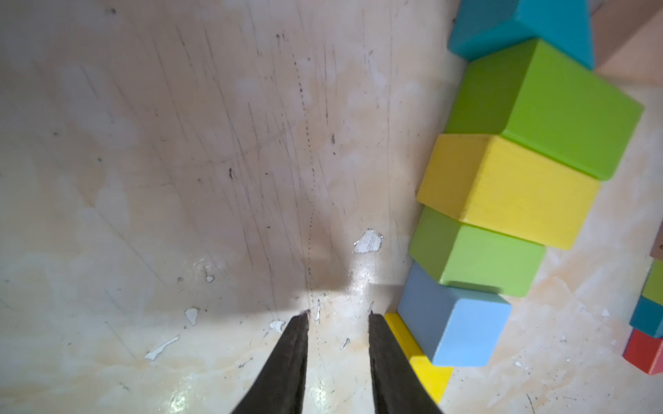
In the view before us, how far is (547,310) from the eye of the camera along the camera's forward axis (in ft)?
0.492

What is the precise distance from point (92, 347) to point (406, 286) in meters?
0.132

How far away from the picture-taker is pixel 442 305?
0.093m

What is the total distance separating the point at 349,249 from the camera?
10.5 cm

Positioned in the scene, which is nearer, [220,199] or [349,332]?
[220,199]

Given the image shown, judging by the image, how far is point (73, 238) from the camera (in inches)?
3.09

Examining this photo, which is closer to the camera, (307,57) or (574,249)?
(307,57)

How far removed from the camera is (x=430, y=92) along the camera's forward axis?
9.6cm

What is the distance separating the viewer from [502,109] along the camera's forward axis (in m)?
0.077

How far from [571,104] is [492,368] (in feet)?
0.504

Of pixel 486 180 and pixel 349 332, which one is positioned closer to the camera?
pixel 486 180

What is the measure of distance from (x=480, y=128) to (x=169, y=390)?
0.161m

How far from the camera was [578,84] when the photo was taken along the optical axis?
0.253 feet

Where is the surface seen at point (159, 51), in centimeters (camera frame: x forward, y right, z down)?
(7.2, -5.5, -4.3)

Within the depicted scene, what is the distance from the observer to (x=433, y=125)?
10.0 centimetres

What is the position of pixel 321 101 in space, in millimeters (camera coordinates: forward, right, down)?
(87, -5, -34)

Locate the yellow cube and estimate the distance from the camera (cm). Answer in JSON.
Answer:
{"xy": [426, 365], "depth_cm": 9.8}

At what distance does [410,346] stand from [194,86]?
4.98 inches
